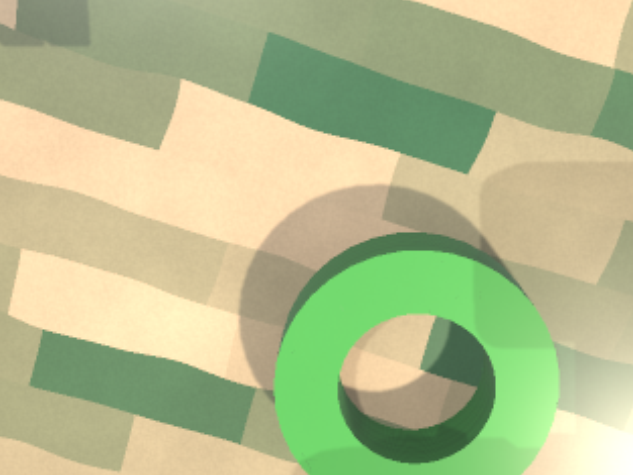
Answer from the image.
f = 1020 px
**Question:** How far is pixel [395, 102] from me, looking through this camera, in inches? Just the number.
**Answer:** 8.3

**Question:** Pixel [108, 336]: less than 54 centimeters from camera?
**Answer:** Yes

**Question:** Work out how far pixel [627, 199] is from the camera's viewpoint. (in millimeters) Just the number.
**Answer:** 214

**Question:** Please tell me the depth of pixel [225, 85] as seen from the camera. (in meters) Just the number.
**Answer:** 0.212

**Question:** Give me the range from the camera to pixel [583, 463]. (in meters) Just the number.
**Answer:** 0.226

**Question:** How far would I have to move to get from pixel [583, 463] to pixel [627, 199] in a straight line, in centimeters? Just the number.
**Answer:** 6.1

